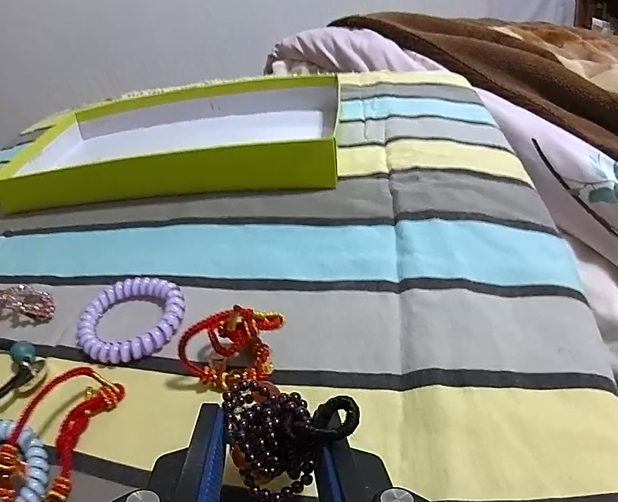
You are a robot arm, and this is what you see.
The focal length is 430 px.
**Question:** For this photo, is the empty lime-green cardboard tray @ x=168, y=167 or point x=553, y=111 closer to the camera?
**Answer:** the empty lime-green cardboard tray @ x=168, y=167

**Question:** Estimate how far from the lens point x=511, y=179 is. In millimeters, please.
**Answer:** about 266 mm

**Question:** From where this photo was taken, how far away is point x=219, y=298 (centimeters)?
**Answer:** about 20.1 cm

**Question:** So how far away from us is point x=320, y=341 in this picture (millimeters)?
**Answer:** about 177 mm

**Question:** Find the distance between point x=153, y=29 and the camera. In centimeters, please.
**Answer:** about 117.4 cm

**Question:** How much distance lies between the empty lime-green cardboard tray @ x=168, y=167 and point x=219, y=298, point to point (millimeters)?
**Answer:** about 112 mm

